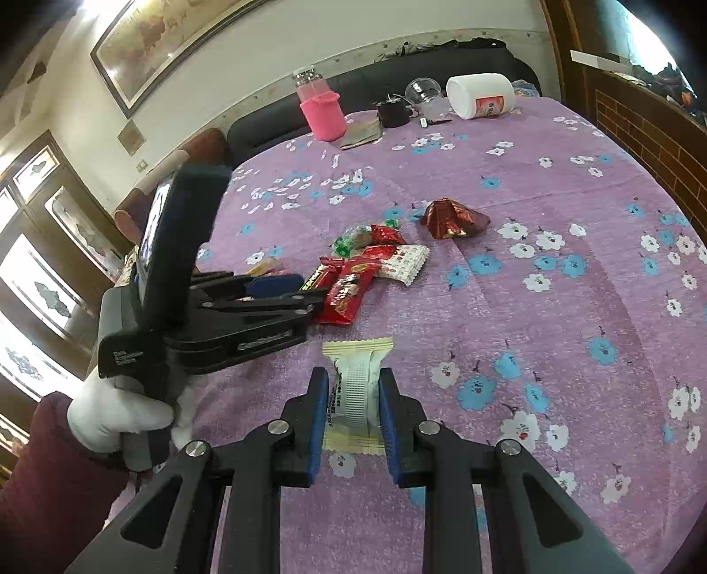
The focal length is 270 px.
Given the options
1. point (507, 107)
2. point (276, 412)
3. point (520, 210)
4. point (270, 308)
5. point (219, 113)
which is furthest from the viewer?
point (219, 113)

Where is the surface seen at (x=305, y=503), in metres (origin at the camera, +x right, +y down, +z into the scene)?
(-0.028, 0.126, 0.137)

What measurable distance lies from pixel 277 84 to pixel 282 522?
1962mm

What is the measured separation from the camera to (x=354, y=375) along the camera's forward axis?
0.118 metres

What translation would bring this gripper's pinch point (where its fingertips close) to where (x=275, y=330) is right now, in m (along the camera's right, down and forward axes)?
(-0.041, -0.022, 0.013)

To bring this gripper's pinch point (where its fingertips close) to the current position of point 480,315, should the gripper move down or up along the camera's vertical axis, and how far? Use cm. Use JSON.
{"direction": "up", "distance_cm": 2.9}

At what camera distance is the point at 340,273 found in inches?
8.81

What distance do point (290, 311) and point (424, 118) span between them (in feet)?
1.563

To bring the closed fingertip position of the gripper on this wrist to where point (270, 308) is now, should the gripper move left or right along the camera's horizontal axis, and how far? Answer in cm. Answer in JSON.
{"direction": "left", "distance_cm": 5.0}

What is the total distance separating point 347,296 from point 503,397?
0.429 ft

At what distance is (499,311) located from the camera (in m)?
0.168

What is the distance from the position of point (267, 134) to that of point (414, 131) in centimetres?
132.0

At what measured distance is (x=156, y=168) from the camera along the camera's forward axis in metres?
1.139

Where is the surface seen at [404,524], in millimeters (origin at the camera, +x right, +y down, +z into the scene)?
(30, 121, 111)

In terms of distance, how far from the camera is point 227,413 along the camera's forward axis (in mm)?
200

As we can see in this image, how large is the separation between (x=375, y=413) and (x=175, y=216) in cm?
12.5

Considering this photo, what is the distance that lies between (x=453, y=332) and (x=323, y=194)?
26.8cm

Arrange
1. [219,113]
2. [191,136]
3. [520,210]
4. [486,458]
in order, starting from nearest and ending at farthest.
[486,458]
[520,210]
[219,113]
[191,136]

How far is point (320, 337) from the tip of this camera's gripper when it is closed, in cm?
8.8

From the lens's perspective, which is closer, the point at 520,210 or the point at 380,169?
the point at 520,210

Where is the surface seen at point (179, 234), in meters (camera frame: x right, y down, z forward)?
(-0.078, -0.032, 0.103)

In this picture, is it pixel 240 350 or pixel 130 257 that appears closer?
pixel 240 350

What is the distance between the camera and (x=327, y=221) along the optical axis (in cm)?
30.8

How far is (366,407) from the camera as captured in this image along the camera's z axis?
4.33 inches

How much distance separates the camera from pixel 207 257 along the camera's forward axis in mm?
390

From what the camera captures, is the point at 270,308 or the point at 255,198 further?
the point at 255,198

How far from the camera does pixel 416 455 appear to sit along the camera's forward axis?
0.070 meters
